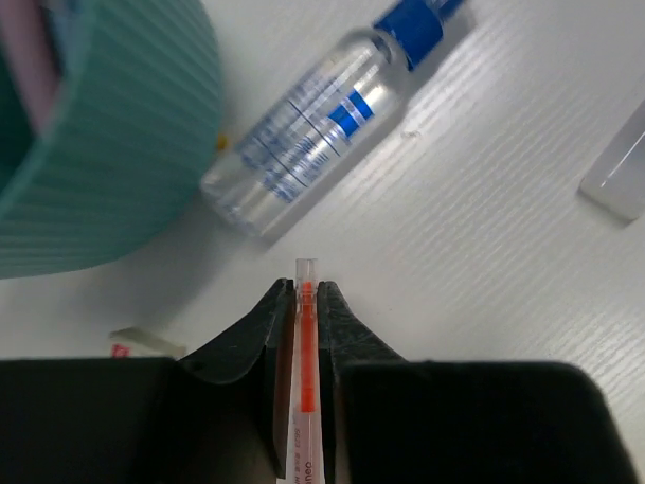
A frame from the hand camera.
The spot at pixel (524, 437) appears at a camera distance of 3.0 cm.
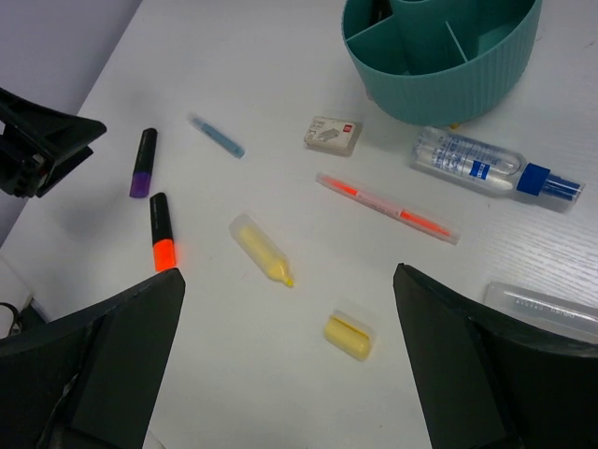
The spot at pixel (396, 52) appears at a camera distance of 31.9 cm.
